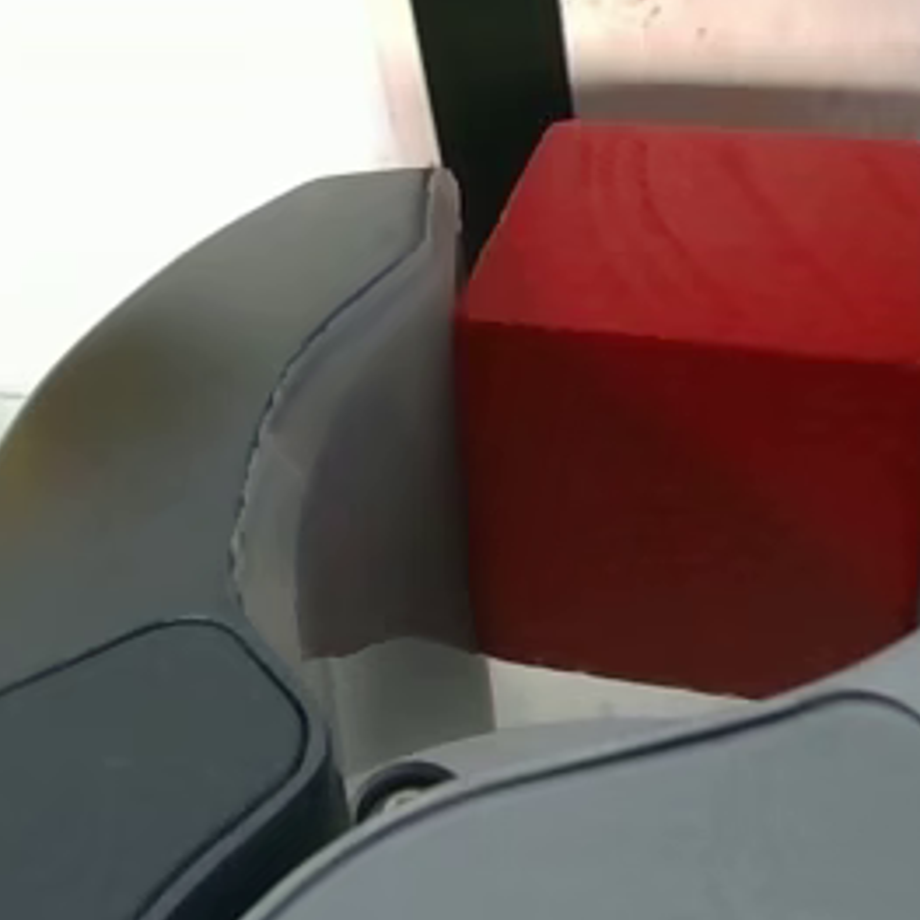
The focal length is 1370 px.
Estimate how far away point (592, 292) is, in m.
0.115
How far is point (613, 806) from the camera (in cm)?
6.0
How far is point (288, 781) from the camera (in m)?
0.067
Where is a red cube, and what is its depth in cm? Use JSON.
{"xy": [708, 386], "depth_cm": 10.9}
